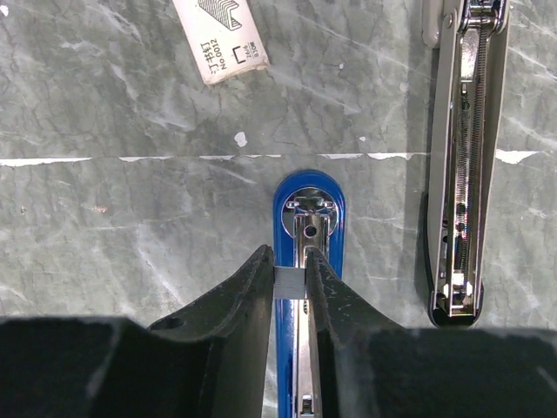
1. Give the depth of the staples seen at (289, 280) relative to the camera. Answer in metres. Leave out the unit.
0.16
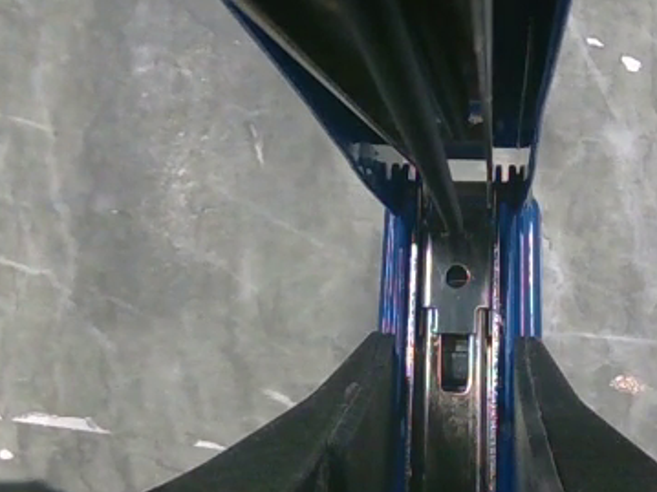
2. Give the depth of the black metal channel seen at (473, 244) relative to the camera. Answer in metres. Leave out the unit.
0.13
